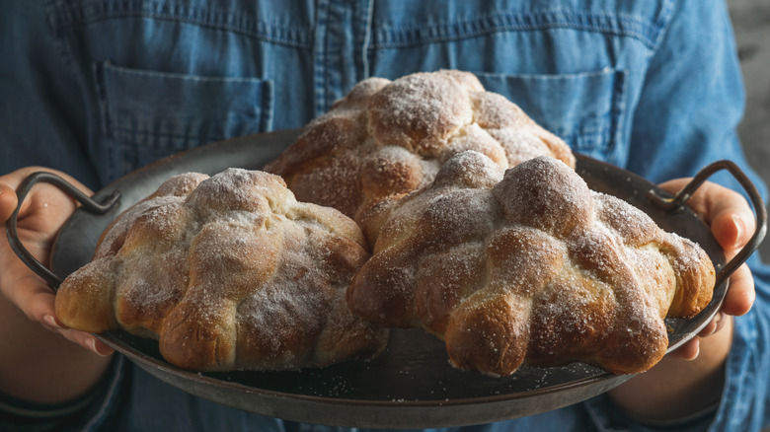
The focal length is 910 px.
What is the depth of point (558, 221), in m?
0.41
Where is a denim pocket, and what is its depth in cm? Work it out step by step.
Position in the image: (175, 112)
Edges: (102, 118), (271, 103)
Apparent size = sqrt((271 - 102)^2 + (118 - 103)^2) = 170 px
Actual size ≈ 12.8 cm
Depth = focal length * actual size / apparent size = 910 * 12.8 / 170 = 68.5 cm
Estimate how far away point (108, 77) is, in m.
0.69
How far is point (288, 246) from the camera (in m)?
0.43
